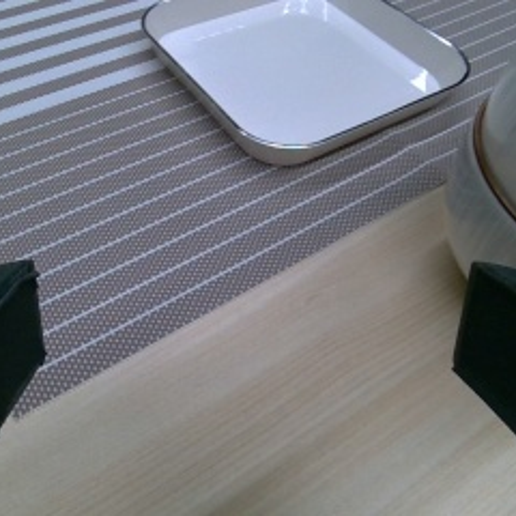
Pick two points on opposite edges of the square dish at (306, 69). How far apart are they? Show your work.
Real size ≈ 15.8 cm
Edge pixels: (183, 82), (461, 82)
Apparent size = 461 - 183 = 278 px
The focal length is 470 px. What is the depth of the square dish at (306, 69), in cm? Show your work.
Depth = focal length · real size / apparent size = 470 · 15.8 / 278 = 26.7 cm
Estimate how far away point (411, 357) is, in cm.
18.0
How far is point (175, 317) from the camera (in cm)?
18.7
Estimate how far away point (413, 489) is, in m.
0.154
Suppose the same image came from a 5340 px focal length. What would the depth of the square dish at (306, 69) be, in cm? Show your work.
Depth = focal length · real size / apparent size = 5340 · 15.8 / 278 = 303.5 cm
